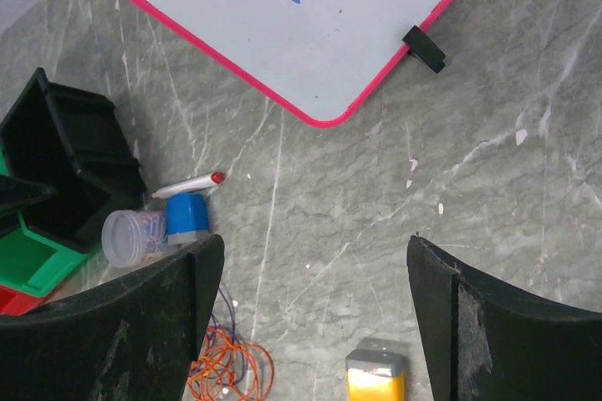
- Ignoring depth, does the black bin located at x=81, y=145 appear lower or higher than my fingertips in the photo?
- The black bin located at x=81, y=145 is higher in the photo.
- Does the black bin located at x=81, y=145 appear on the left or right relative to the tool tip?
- Going by the photo, left.
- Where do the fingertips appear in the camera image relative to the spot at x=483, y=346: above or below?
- The fingertips appear above the spot at x=483, y=346 in the camera image.
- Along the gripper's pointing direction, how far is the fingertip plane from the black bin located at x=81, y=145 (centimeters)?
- It's 20.6 cm.
